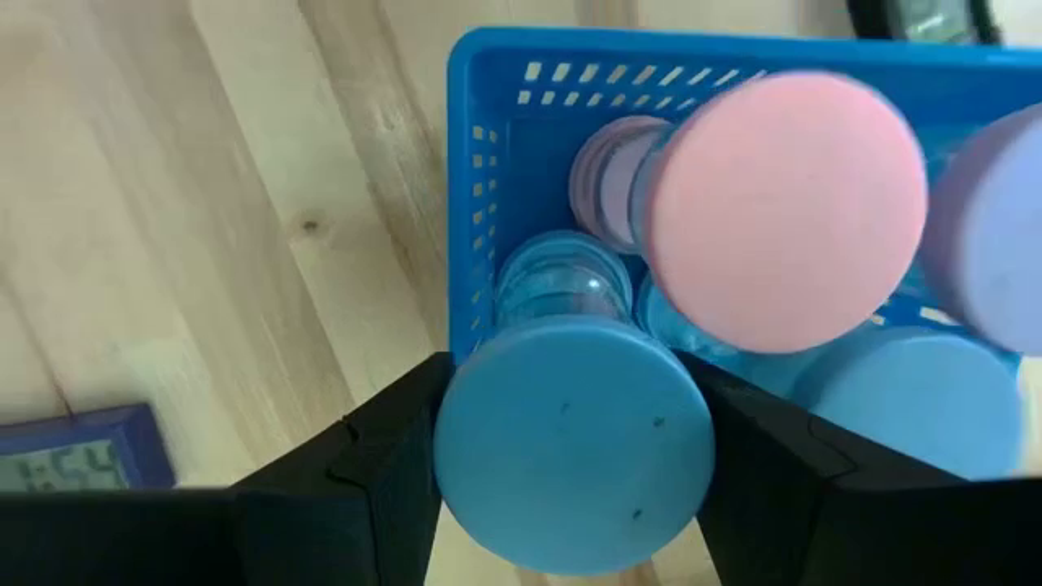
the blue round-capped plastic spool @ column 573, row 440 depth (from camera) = 8 centimeters.
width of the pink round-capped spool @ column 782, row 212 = 4 centimeters.
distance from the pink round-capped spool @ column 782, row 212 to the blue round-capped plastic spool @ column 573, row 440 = 5 centimeters.
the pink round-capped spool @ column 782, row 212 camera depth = 8 centimeters.
